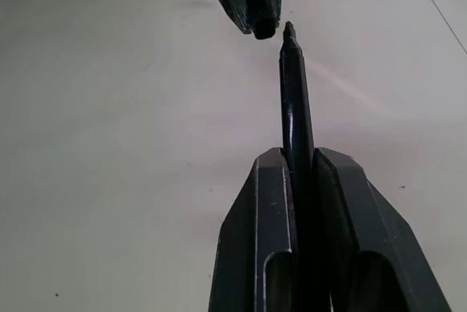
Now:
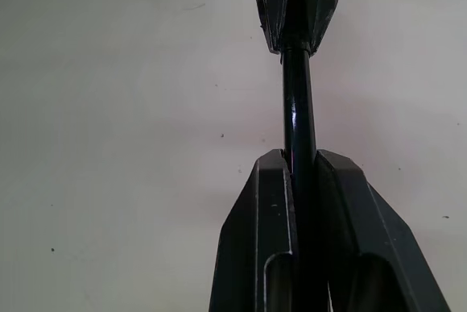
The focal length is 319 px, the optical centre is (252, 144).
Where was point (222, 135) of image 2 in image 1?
[187, 155]
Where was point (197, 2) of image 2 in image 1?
[143, 55]
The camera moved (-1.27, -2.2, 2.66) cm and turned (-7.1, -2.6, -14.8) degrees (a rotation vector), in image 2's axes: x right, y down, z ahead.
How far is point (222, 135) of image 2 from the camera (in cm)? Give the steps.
In image 1: (187, 155)
Lens distortion: small
With the camera's turn undone = (187, 155) rotated by (7.1, 2.6, 14.8) degrees = (206, 101)
Parallax in y = 101 - 135 = -34 px
Pixels from centre = 101 - 144 = -43 px
Depth = (focal length * move down - pixels from centre * move ahead) / parallax = (319 * (-2.2) - (-43) * 2.66) / (-34) = (-701.8 - (-114.38)) / (-34) = -587.42 / (-34) = 17.3 cm
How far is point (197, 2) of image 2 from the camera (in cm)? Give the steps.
In image 1: (143, 55)
Lens distortion: small
With the camera's turn undone = (143, 55) rotated by (7.1, 2.6, 14.8) degrees = (186, -12)
Parallax in y = -12 - 2 = -14 px
Pixels from centre = -12 - 144 = -156 px
Depth = (focal length * move down - pixels from centre * move ahead) / parallax = (319 * (-2.2) - (-156) * 2.66) / (-14) = (-701.8 - (-414.96)) / (-14) = -286.84 / (-14) = 20.5 cm
